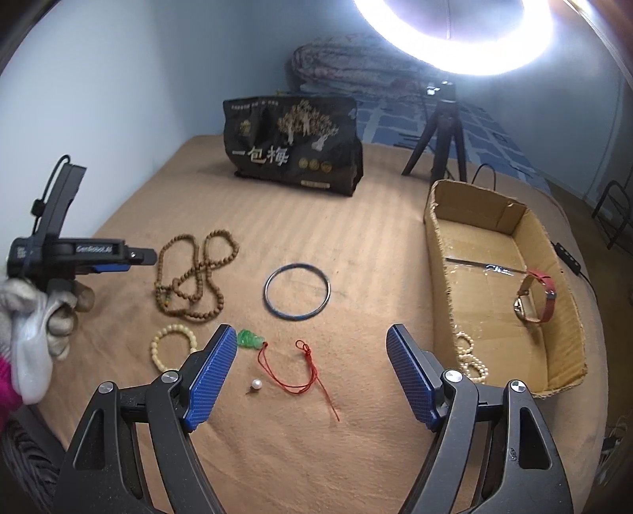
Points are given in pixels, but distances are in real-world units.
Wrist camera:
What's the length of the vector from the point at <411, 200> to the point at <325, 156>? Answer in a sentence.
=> The vector from the point at <411, 200> to the point at <325, 156> has a length of 5.8 in.
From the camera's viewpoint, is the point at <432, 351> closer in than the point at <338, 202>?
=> Yes.
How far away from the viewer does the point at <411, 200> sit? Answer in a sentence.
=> The camera is separated from the point at <411, 200> by 13.7 in.
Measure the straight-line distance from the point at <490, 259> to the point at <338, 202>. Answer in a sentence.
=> The segment joining the point at <490, 259> and the point at <338, 202> has a length of 9.1 in.
